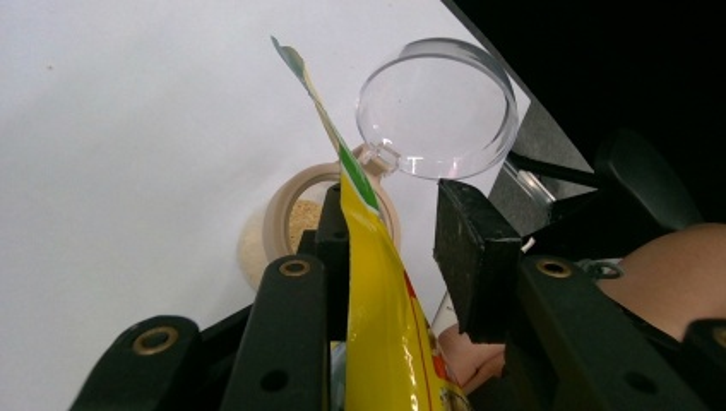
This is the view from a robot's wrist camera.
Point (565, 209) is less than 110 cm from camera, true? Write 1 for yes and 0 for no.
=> 0
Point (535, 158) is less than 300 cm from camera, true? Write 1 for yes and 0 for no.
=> 1
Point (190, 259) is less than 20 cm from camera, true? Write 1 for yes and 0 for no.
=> 0
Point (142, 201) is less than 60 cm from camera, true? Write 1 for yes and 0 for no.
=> 1
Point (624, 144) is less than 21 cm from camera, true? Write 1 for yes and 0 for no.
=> 0
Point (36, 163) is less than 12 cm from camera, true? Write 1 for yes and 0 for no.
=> 0
